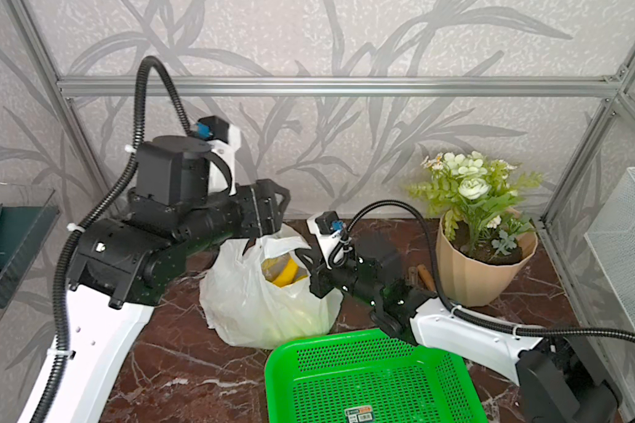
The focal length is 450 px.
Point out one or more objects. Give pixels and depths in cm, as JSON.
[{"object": "artificial white flower plant", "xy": [474, 195], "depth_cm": 85.7}]
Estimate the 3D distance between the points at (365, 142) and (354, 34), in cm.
26.2
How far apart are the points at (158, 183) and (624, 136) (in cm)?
101.6
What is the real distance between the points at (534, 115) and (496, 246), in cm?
32.7
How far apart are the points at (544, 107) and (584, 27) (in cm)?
17.7
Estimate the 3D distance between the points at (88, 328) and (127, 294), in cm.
4.7
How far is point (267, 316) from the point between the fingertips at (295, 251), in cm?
14.1
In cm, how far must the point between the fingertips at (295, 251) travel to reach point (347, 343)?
21.2
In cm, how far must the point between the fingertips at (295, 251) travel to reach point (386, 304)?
22.7
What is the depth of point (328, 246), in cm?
75.2
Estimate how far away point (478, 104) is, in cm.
102.5
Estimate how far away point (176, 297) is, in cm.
106.8
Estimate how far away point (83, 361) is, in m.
0.390
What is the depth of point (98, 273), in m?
0.402
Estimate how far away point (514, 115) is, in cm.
104.3
